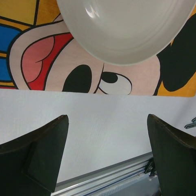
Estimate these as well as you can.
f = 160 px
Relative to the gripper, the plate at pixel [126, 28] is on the right.
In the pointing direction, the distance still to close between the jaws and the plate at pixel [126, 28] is 4.9 in.
